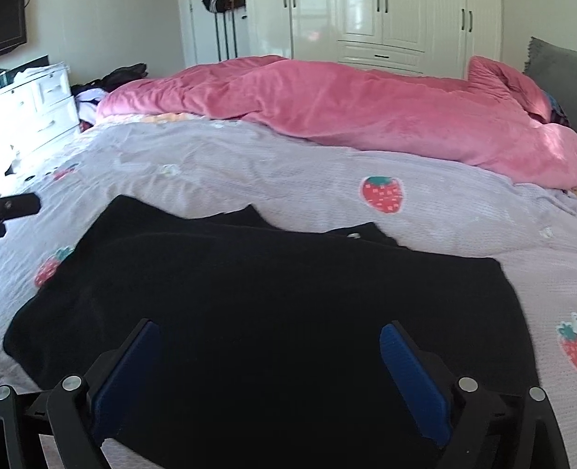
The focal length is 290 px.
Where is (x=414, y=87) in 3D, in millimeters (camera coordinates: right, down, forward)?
(236, -273, 441)

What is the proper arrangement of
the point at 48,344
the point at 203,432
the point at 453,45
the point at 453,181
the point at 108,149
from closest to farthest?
the point at 203,432, the point at 48,344, the point at 453,181, the point at 108,149, the point at 453,45

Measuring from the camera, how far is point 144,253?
237 millimetres

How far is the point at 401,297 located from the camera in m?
0.211

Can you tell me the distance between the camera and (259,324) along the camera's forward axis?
19.1cm

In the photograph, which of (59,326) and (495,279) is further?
(495,279)

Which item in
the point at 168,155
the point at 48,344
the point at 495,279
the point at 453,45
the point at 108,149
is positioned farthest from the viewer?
the point at 453,45

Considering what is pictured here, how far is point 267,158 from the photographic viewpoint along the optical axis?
1.419 feet

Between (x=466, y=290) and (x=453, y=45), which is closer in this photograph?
(x=466, y=290)

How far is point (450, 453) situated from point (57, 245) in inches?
16.32

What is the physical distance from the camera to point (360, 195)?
0.352 meters

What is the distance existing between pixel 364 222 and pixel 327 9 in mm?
2510

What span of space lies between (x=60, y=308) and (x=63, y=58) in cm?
220.9

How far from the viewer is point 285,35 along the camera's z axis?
2104 millimetres

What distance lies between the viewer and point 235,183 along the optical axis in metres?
0.377

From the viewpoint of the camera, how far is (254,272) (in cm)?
23.2

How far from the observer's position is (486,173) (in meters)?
0.393

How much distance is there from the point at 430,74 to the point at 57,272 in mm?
2817

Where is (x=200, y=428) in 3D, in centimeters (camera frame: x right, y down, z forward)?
(-5.2, 11.7, 13.7)

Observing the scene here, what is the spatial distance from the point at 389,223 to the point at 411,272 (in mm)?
93

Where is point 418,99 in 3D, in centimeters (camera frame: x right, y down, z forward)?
(22.5, -23.1, 41.2)

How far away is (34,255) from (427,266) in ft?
1.518

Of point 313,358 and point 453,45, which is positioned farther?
point 453,45
